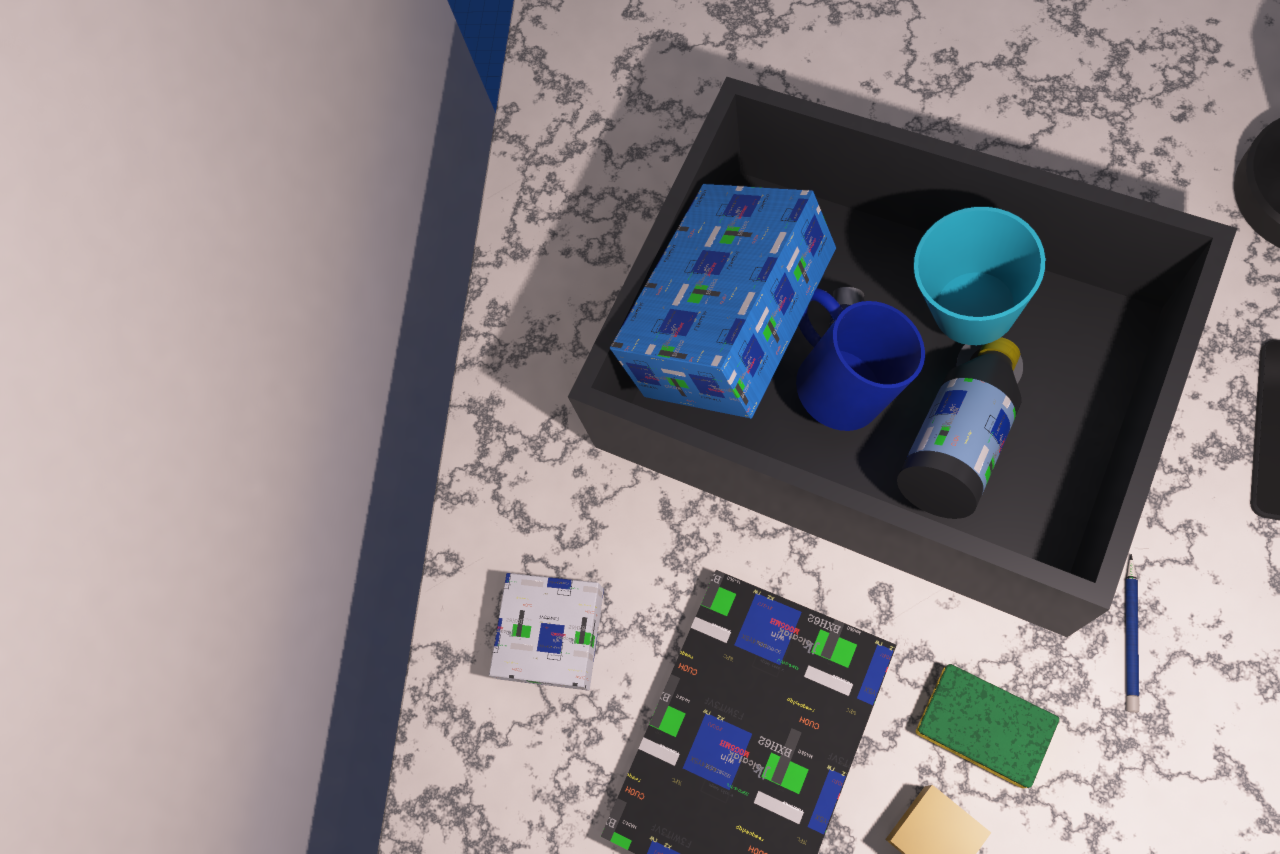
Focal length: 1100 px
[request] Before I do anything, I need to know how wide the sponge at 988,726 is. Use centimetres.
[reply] 5.6 cm
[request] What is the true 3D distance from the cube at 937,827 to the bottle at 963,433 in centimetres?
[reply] 27.5 cm
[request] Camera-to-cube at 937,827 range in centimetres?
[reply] 75.2 cm
